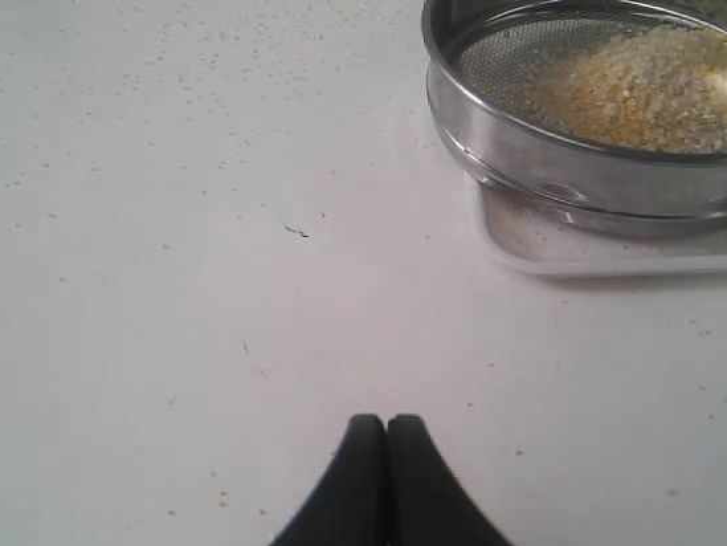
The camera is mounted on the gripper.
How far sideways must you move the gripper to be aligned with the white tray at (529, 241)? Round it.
Right by 7 centimeters
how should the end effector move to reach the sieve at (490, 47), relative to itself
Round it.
Right by 7 centimeters; up by 7 centimeters; forward by 31 centimeters
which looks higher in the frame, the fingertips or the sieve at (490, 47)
The sieve at (490, 47)
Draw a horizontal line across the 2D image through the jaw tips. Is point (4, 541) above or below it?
Below
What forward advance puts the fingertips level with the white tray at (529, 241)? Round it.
19 centimeters
